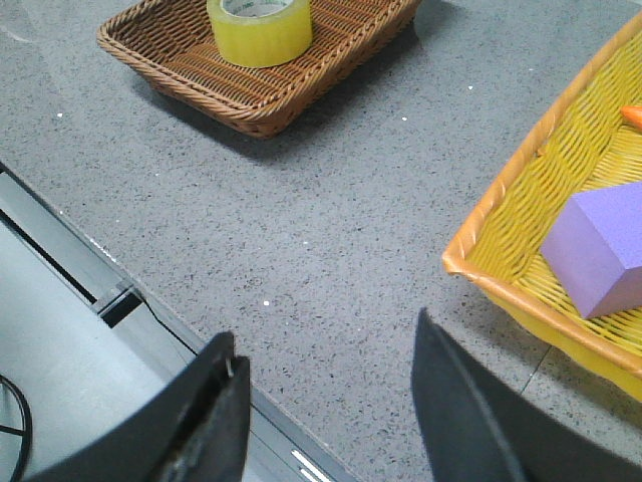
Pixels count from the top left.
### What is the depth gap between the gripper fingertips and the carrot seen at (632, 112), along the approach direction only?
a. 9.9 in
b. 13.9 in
b

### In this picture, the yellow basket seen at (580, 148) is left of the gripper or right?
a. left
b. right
b

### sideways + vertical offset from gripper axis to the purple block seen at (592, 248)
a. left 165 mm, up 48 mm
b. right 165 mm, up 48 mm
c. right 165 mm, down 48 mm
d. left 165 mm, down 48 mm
c

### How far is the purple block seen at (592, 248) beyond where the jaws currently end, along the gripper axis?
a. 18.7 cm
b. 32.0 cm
a

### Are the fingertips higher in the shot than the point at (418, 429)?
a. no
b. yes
b

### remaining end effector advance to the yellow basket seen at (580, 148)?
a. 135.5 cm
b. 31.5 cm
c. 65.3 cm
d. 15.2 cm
b

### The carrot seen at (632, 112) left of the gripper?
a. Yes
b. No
b

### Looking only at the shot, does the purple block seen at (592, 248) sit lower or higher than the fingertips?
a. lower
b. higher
b

